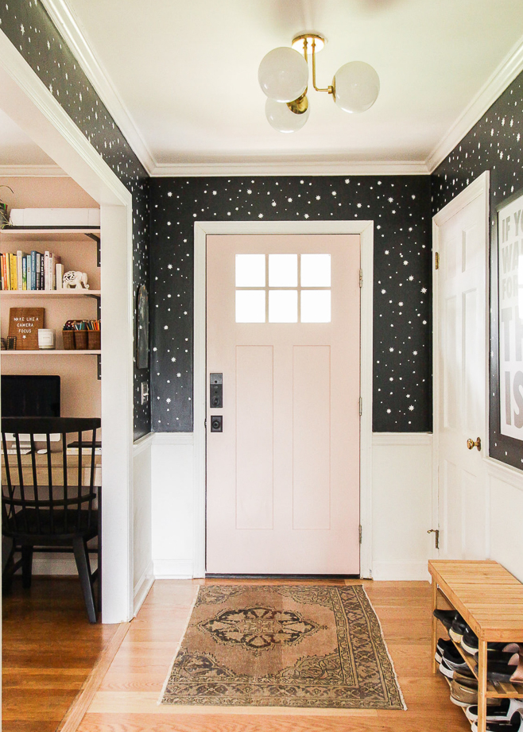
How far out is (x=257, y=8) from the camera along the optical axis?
7.11 feet

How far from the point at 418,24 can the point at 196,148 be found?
152cm

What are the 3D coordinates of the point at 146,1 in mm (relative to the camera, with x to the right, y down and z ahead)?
(-374, -1175, 2130)

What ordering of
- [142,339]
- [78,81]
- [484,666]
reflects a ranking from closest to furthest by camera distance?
1. [484,666]
2. [78,81]
3. [142,339]

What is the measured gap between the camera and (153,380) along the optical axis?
3771 mm

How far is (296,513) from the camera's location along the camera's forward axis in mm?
3722

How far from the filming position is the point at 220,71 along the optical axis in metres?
2.63

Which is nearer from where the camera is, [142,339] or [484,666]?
[484,666]

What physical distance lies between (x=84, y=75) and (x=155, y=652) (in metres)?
2.39

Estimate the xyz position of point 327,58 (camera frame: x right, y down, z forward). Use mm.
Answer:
(255, -1186, 2552)

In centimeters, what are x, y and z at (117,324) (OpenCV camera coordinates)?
(-72, -20, 314)

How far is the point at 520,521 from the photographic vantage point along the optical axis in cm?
240

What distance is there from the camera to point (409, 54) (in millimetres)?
2516

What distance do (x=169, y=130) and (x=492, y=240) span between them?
165 cm

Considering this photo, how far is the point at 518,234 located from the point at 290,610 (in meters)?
2.06

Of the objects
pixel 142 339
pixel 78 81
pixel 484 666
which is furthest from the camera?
pixel 142 339

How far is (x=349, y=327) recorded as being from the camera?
12.4 ft

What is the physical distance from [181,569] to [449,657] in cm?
181

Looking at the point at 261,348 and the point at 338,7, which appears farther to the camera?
the point at 261,348

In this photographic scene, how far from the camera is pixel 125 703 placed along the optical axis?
2.26 m

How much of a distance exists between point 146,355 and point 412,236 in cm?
170

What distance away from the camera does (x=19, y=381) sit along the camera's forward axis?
11.8 feet
